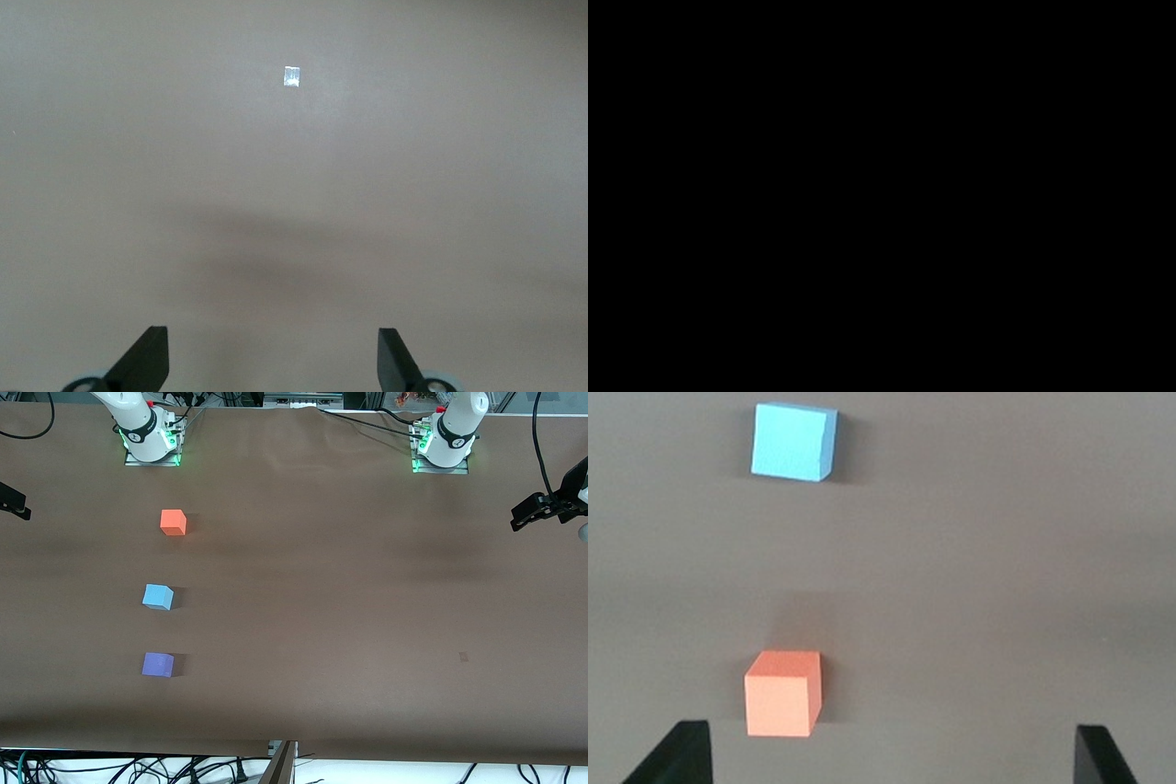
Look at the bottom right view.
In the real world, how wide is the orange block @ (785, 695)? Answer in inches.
I'd say 3.0 inches.
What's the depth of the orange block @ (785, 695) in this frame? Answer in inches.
Somewhere near 23.1 inches.
